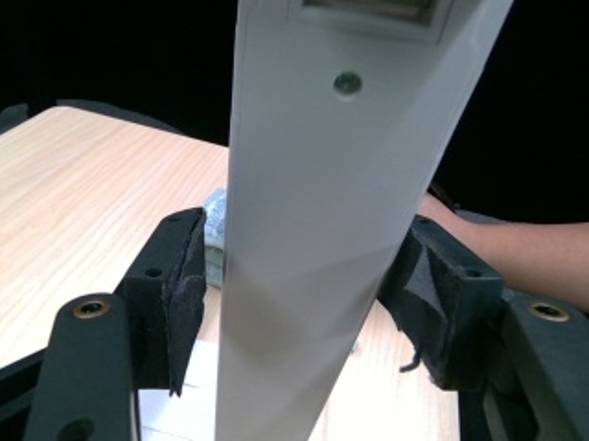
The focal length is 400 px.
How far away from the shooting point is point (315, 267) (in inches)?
3.60

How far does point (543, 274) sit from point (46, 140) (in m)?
0.59

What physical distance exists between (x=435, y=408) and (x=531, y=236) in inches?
6.76

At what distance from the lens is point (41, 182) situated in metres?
0.45

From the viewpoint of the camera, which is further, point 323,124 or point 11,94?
point 11,94

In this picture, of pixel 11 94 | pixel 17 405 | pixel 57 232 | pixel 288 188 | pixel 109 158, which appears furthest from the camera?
pixel 11 94

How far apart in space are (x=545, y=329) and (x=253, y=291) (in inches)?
2.30

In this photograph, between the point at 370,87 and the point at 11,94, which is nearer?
the point at 370,87

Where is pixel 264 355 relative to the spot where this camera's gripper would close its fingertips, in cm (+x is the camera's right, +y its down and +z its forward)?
(-0.9, 3.3, 0.6)

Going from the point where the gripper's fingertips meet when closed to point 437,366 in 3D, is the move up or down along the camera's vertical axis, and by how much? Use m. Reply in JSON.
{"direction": "down", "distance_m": 0.022}

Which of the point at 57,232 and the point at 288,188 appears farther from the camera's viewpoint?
the point at 57,232

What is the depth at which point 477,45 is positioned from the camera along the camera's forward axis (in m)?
0.06

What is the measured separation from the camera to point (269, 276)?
0.09 meters

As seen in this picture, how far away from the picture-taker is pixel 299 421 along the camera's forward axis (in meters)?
0.16

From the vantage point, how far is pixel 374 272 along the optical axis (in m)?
0.09

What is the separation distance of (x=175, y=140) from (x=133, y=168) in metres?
0.09

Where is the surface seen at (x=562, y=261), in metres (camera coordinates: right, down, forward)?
(0.225, 0.035, 0.354)

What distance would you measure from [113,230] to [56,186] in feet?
0.36

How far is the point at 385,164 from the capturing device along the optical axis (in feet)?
0.25

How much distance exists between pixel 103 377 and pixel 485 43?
0.244 ft

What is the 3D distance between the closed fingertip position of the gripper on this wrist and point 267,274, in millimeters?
22

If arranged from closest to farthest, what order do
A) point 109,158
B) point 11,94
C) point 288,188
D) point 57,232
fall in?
point 288,188 < point 57,232 < point 109,158 < point 11,94

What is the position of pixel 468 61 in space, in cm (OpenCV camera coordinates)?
(2.7, -2.5, 6.5)

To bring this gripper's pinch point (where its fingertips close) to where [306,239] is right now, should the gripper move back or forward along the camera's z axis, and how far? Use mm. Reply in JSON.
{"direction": "back", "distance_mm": 27}

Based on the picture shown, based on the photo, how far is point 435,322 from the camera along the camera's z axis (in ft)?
0.27

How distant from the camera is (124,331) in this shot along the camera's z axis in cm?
6.1

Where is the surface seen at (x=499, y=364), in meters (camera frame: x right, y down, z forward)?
(0.036, 0.025, 0.073)
